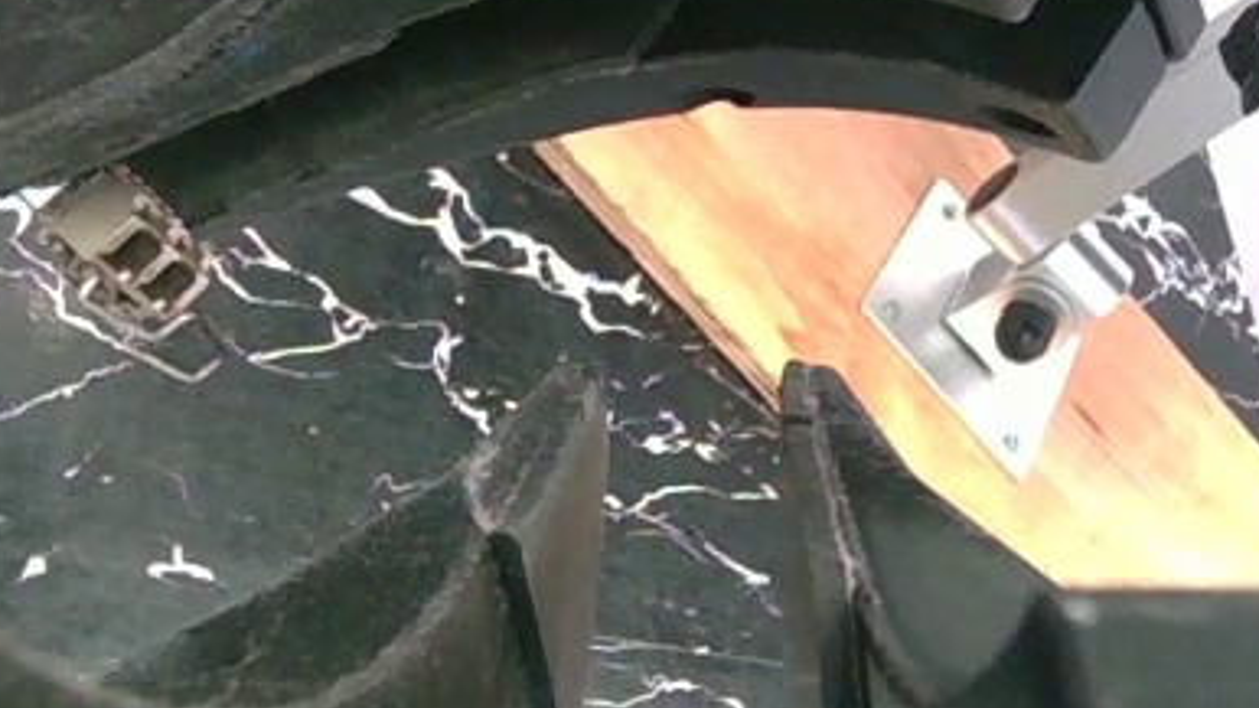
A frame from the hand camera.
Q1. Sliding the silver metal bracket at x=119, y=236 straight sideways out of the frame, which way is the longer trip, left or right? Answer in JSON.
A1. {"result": "right"}

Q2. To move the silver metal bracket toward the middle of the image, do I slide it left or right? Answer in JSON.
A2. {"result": "right"}

